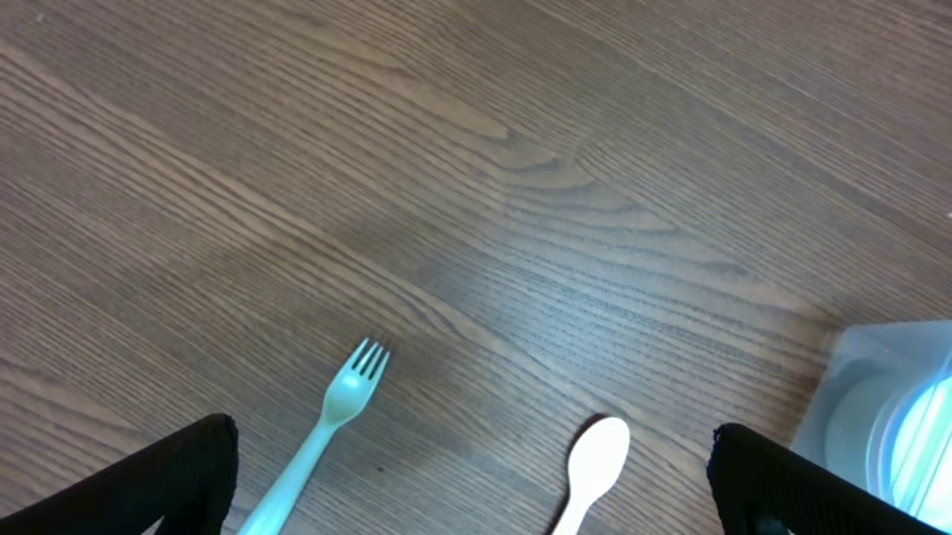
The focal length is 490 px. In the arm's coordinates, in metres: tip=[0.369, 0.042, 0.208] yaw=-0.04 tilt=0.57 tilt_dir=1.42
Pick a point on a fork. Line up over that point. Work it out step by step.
Fork: pixel (354, 381)
Spot straight below the gripper: (449, 358)
Offset right in the image ≈ -0.059 m
Offset up in the image ≈ -0.013 m
Image right, in the arm's axes = (cos(yaw), sin(yaw)) = (cos(-0.04), sin(-0.04)) = (0.999, -0.040)
Image up, in the arm's axes = (-sin(yaw), cos(yaw)) = (0.040, 0.999)
Move = offset right × image right + offset up × image up = -0.059 × (0.999, -0.040) + (-0.013) × (0.040, 0.999) = (-0.059, -0.011) m
Target = tip + move = (0.369, 0.042) + (-0.059, -0.011) = (0.310, 0.031) m
Distance to move = √((-0.059)² + (-0.011)²) = 0.060 m
Lined up to begin with (within 0.02 m)? 0.060 ≥ 0.02, so no
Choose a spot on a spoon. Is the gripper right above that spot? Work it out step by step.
Spoon: pixel (600, 451)
Spot straight below the gripper: (449, 358)
Offset right in the image ≈ 0.095 m
Offset up in the image ≈ -0.057 m
Image right, in the arm's axes = (cos(yaw), sin(yaw)) = (cos(-0.04), sin(-0.04)) = (0.999, -0.040)
Image up, in the arm's axes = (-sin(yaw), cos(yaw)) = (0.040, 0.999)
Move = offset right × image right + offset up × image up = 0.095 × (0.999, -0.040) + (-0.057) × (0.040, 0.999) = (0.093, -0.061) m
Target = tip + move = (0.369, 0.042) + (0.093, -0.061) = (0.462, -0.019) m
Distance to move = √(0.093² + (-0.061)²) = 0.111 m
Lined up (within 0.02 m)? 0.111 ≥ 0.02, so no
